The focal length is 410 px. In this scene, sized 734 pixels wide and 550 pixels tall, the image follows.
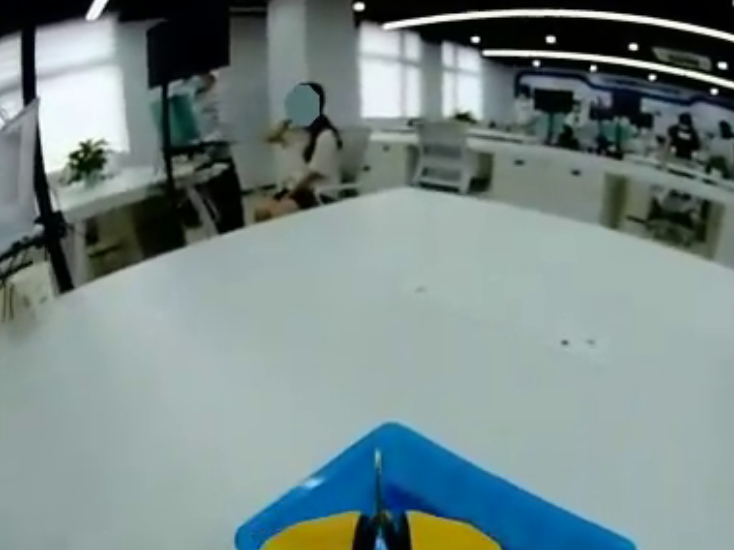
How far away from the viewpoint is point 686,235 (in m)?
3.192

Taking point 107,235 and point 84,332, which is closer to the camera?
point 84,332

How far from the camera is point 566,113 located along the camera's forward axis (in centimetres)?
461.2

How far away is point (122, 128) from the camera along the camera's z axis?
11.778 ft

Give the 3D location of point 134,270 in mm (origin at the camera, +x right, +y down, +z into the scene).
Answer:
(-417, -17, 653)

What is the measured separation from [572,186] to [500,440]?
7.853 ft

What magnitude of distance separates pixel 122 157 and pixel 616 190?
14.846ft

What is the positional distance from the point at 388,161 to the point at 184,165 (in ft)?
5.414

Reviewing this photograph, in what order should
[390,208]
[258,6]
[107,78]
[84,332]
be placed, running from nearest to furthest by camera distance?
[84,332] < [390,208] < [107,78] < [258,6]

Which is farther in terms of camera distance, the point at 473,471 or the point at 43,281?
the point at 43,281

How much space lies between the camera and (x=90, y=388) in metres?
0.340

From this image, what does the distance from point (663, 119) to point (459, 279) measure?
554.6 centimetres

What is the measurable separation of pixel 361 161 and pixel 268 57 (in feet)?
9.986

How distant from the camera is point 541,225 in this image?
815 millimetres

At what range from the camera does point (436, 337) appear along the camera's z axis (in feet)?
1.376

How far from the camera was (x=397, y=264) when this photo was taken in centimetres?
61.3

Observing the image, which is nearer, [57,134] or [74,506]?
[74,506]

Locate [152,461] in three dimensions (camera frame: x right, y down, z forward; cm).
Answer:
(-16.7, 13.9, 26.0)

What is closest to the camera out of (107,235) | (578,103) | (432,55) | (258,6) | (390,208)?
(390,208)

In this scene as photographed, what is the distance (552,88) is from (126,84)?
217.92 inches

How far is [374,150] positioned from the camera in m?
3.273

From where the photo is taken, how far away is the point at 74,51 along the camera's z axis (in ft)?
9.536

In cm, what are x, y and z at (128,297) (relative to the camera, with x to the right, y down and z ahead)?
(-36.0, 2.6, 54.5)
